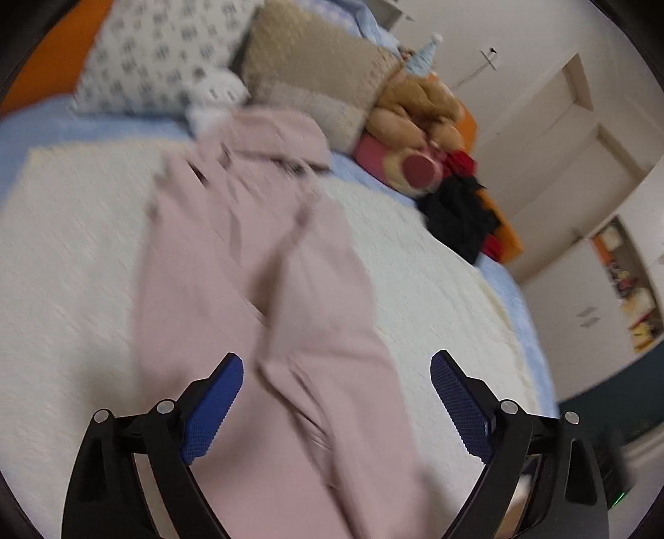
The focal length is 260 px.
Along the camera's viewing axis, the surface at (213, 484) is 14.7 cm out.
Of the surface at (391, 96) and the surface at (373, 411), the one with the larger depth is the surface at (391, 96).
The distance separating the surface at (391, 96) and the surface at (213, 484) is roughly 83.9 cm.
The surface at (496, 127) is more remote from the camera than the surface at (370, 149) by 48.0 cm.
